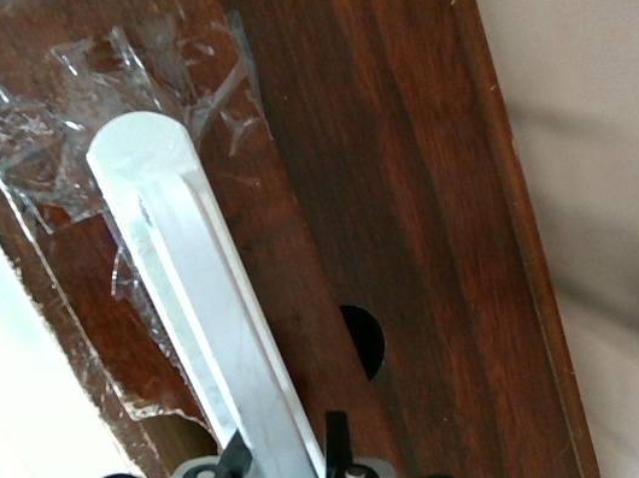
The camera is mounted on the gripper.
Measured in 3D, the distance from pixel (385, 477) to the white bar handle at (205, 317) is 0.067 meters.
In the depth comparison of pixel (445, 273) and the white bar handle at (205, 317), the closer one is the white bar handle at (205, 317).
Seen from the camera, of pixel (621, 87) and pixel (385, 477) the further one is pixel (621, 87).
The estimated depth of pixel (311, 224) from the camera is 0.192 meters.
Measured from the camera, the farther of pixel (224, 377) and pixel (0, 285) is pixel (0, 285).
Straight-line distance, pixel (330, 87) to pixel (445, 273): 0.097 meters.
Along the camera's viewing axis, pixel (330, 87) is 0.187 meters out.
